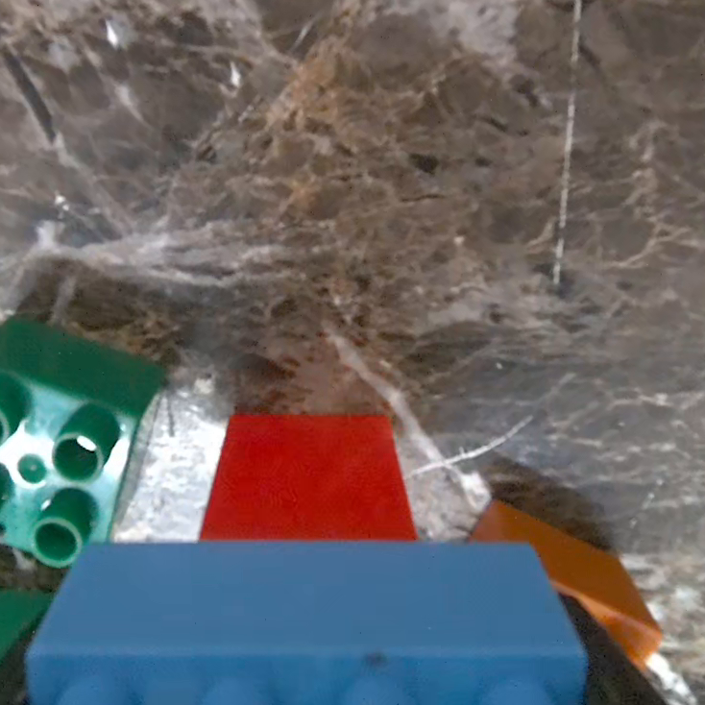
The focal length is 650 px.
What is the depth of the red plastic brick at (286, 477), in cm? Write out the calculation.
Actual size: about 3.2 cm
Edge pixels: (215, 477), (402, 477)
Size in pixels = 402 - 215 = 187 px
Distance from the camera = focal length * actual size / size in pixels = 650 * 3.2 / 187 = 11.1 cm
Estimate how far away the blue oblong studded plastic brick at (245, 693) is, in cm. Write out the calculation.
Actual size: about 6.4 cm
Edge pixels: (30, 693), (581, 693)
Size in pixels = 581 - 30 = 551 px
Distance from the camera = focal length * actual size / size in pixels = 650 * 6.4 / 551 = 7.5 cm
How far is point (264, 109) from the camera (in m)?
0.115
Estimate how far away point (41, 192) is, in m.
0.120
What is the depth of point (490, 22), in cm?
11.0
